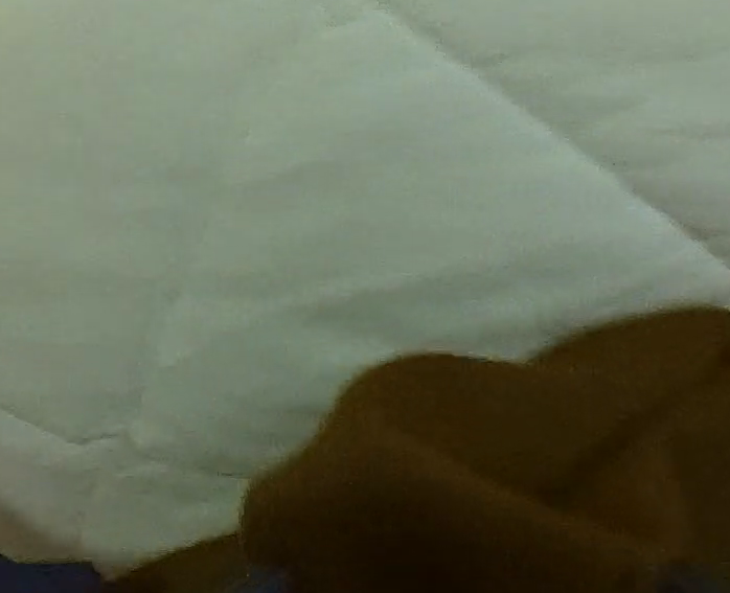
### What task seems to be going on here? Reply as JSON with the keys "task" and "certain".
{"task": "possibly handling or tidying fabric items", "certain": false}

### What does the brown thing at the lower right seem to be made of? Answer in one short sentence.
It seems to be made of soft cloth.

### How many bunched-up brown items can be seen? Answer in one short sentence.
There appears to be one bunched-up brown item.

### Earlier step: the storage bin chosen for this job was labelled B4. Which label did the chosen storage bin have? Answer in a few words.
Label B4

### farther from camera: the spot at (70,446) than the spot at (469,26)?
yes

